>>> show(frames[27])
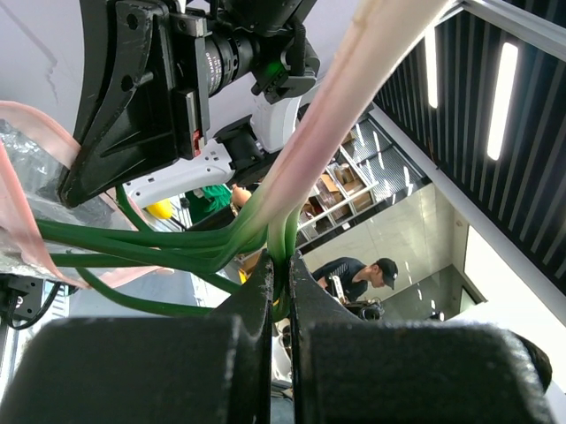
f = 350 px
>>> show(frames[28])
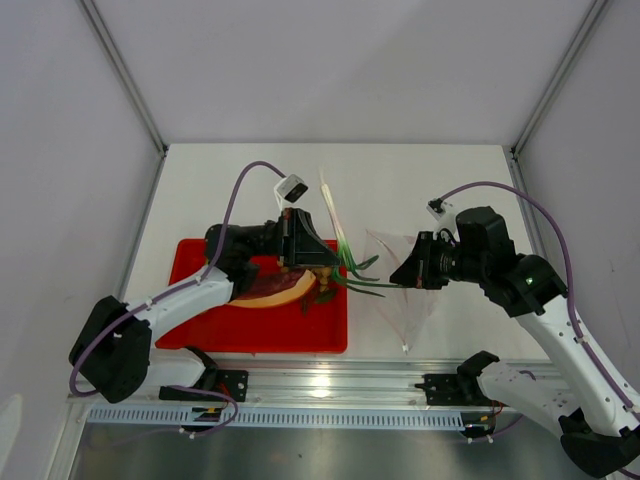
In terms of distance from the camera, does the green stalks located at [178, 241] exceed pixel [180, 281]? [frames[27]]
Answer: nope
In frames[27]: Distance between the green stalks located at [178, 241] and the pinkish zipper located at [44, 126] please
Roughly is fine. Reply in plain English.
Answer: Roughly 0.1 metres in a straight line.
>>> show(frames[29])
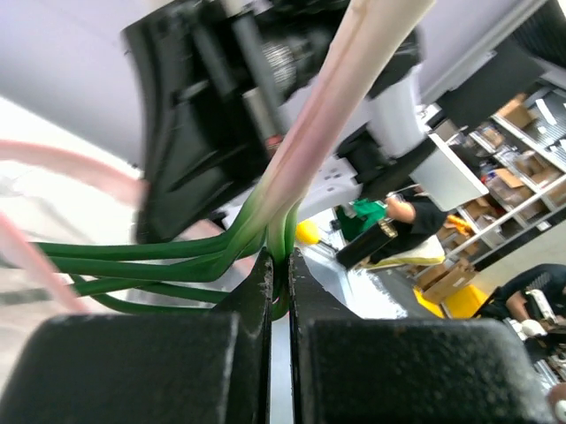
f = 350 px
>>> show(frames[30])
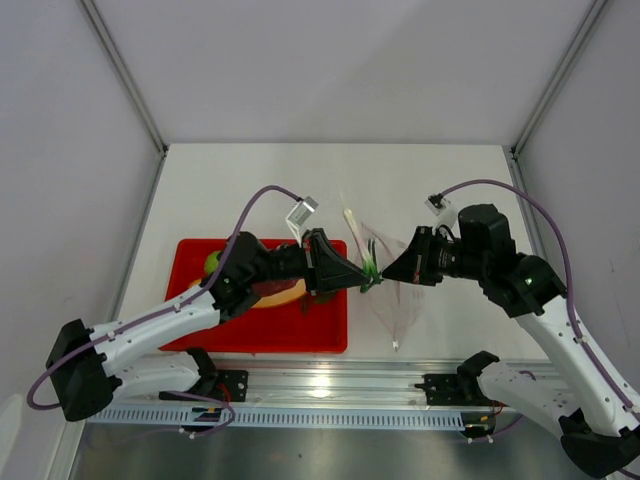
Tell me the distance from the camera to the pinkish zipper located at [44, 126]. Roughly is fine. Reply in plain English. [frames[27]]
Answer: 0.2 metres or so.
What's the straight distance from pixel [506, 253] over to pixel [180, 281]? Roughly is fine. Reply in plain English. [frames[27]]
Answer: Estimated: 4.6 metres.
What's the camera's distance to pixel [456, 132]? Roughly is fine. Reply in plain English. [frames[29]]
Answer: Maybe 0.8 metres.
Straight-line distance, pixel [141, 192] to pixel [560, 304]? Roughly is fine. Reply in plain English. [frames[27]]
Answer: Straight line: 5.0 metres.
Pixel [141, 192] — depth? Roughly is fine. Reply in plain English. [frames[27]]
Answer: Depth: 0.5 metres.
